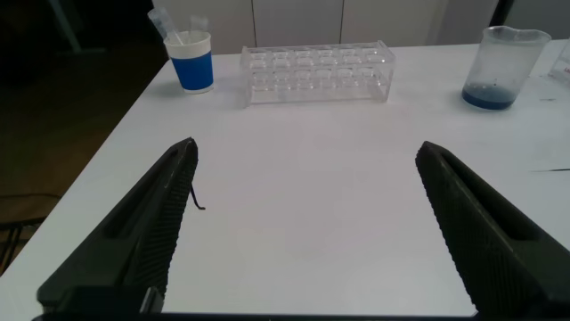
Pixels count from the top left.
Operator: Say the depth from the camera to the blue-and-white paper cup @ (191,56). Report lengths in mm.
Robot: 473mm
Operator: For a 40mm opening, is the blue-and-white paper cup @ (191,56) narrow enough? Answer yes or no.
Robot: no
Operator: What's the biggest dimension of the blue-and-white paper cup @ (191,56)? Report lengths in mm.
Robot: 108mm
